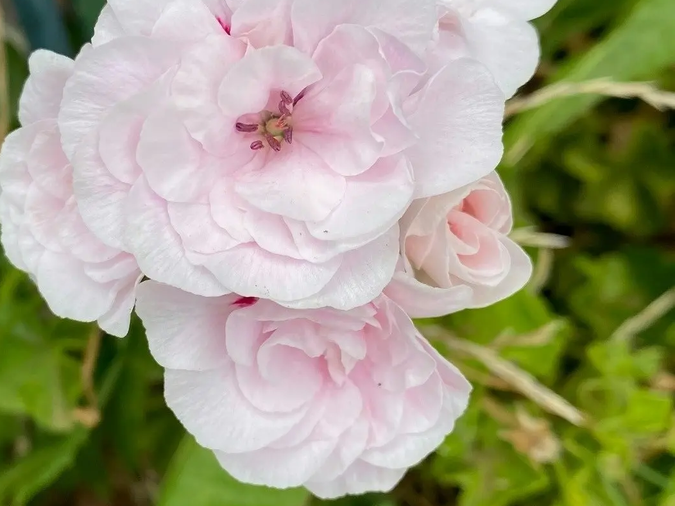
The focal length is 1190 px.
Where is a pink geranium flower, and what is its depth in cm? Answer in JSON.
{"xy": [267, 106], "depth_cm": 13.5}
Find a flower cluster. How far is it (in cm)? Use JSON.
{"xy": [292, 161], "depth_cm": 13.5}
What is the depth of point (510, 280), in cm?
14.1
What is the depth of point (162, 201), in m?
0.13
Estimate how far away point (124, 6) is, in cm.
13.0
